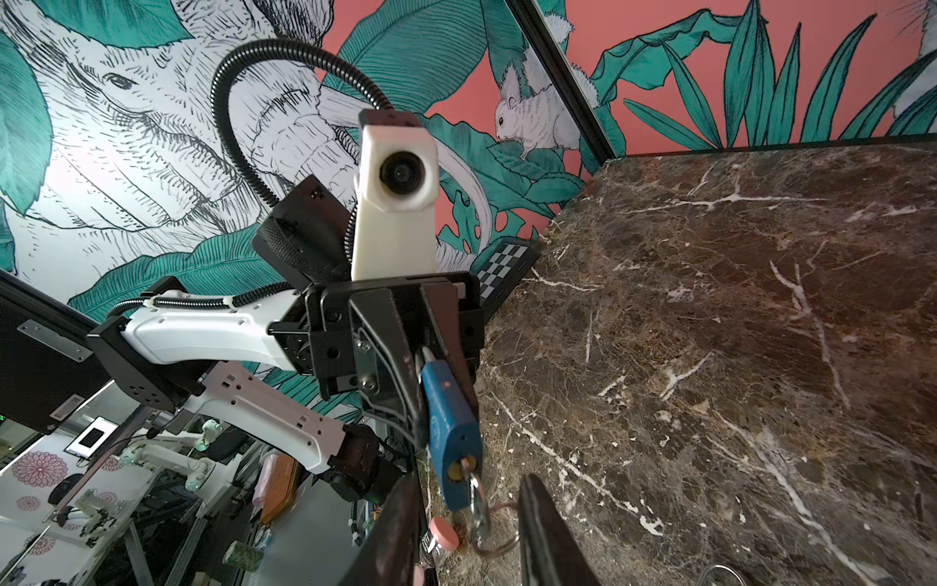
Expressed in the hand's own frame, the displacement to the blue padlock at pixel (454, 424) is 2 millimetres to the left, 9 millimetres up and 16 millimetres forward.
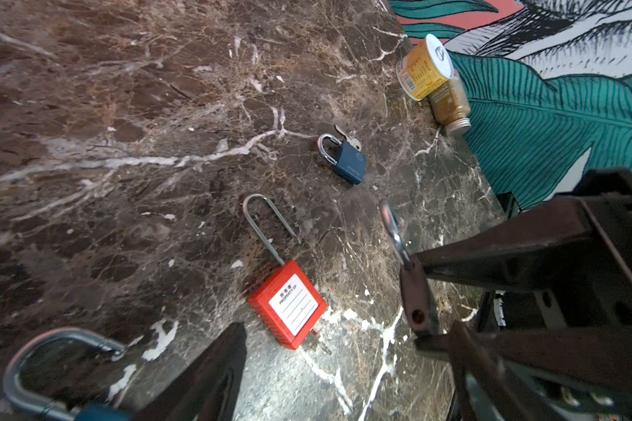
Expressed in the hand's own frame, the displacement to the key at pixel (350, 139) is 11 millimetres to the right, 8 millimetres up and 235 millimetres forward.
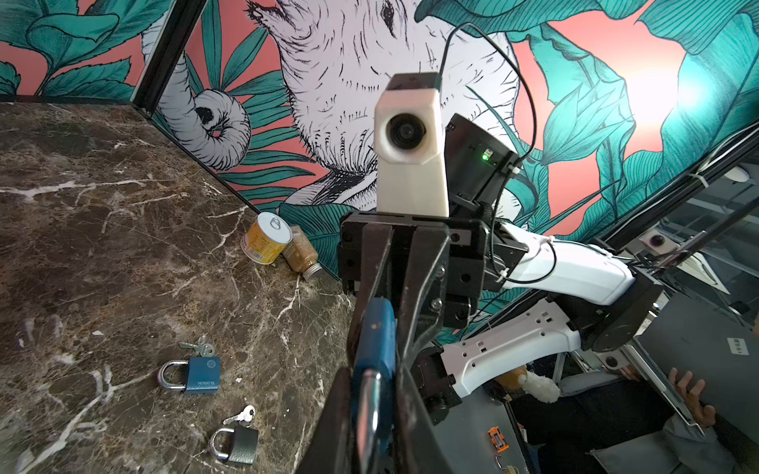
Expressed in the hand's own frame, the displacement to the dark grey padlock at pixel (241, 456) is 140 millimetres to the left, 250 millimetres down and 95 millimetres forward.
